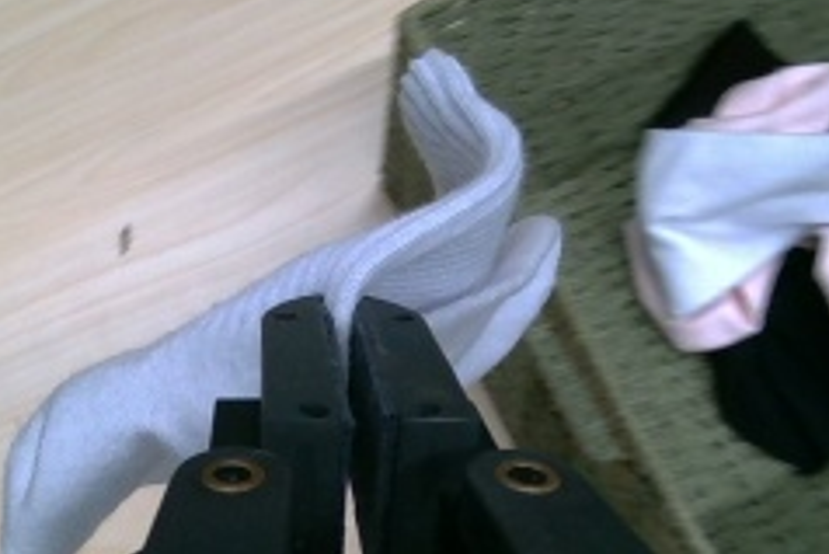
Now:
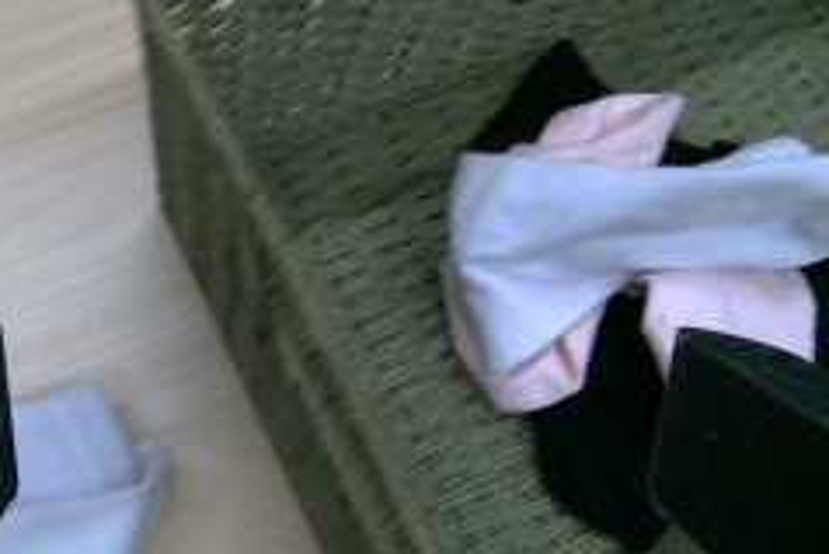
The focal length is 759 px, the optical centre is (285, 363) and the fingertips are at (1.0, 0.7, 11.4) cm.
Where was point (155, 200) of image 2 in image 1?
[376, 180]
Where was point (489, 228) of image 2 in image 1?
[674, 192]
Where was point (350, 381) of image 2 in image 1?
[578, 312]
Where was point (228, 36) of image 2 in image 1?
[458, 47]
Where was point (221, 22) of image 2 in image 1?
[455, 37]
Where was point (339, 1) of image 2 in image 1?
[547, 10]
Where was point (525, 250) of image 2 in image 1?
[706, 211]
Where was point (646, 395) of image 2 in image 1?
[818, 335]
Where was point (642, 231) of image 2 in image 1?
[818, 190]
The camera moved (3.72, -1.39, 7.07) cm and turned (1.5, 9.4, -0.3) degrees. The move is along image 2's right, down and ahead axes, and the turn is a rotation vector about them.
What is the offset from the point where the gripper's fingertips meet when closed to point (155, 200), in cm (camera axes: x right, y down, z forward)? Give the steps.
Match in image 1: (376, 180)
Lens distortion: small
With the camera's turn undone = (376, 180) rotated by (-1.5, -9.4, 0.3) degrees = (252, 202)
Disparity in x = 252 - 155 = 97 px
Pixels from centre = 252 - 285 = -33 px
Depth = (focal length * move right - pixels from centre * move ahead) / disparity = (759 * 3.72 - (-33) * 7.07) / 97 = (2823.48 - (-233.31)) / 97 = 3056.79 / 97 = 31.5 cm
Right of the camera = (x - centre x) * depth / focal length = (155 - 285) * 31.5 / 759 = -5.4 cm
Down from the camera = (y - centre y) * depth / focal length = (200 - 363) * 31.5 / 759 = -6.8 cm
Offset = (right, down, depth) - fingertips = (-5.4, -6.8, 31.5) - (1.0, 0.7, 11.4) = (-6.4, -7.5, 20.1) cm
Between the fingers? no
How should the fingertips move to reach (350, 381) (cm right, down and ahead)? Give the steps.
Match in image 1: (578, 312)
Lens distortion: small
With the camera's turn undone = (578, 312) rotated by (-1.5, -9.4, 0.3) degrees = (442, 335)
Disparity in x = 442 - 350 = 92 px
Pixels from centre = 442 - 285 = 157 px
Depth = (focal length * move right - pixels from centre * move ahead) / disparity = (759 * 3.72 - 157 * 7.07) / 92 = (2823.48 - 1109.99) / 92 = 1713.49 / 92 = 18.6 cm
Right of the camera = (x - centre x) * depth / focal length = (350 - 285) * 18.6 / 759 = 1.6 cm
Down from the camera = (y - centre y) * depth / focal length = (381 - 363) * 18.6 / 759 = 0.4 cm
Offset = (right, down, depth) - fingertips = (1.6, 0.4, 18.6) - (1.0, 0.7, 11.4) = (0.6, -0.3, 7.2) cm
Between the fingers? no
